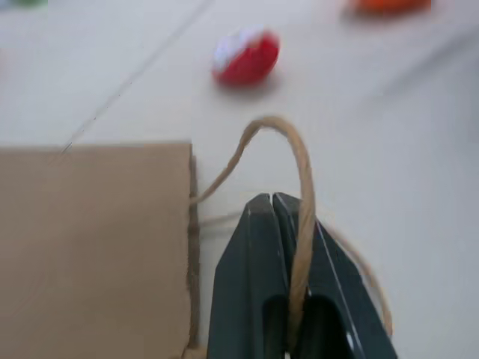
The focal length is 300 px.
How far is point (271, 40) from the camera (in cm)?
24.1
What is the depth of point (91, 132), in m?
0.269
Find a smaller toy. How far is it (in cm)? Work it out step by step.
Position in the image: (245, 57)
Edges: (214, 56), (277, 56)
Size in pixels = 277 - 214 = 63 px
Actual size ~ 5.3 cm
Depth = focal length * actual size / size in pixels = 300 * 5.3 / 63 = 25.2 cm
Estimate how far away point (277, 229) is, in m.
0.070
